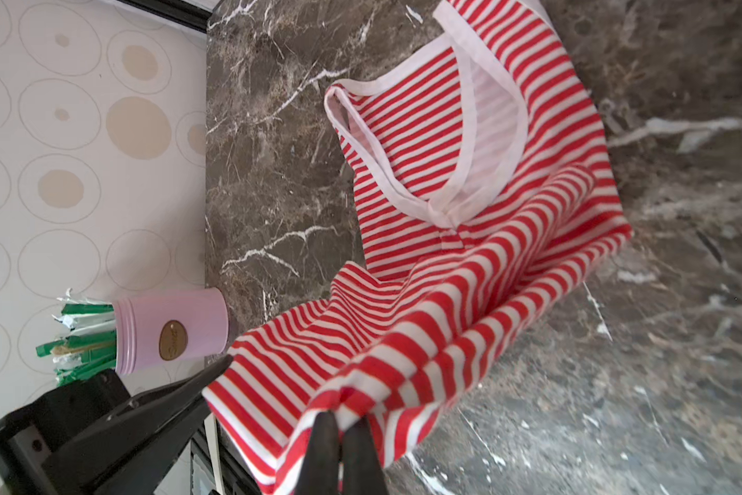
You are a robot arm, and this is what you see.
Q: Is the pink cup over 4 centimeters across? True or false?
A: true
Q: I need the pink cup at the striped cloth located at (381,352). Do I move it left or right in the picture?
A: right
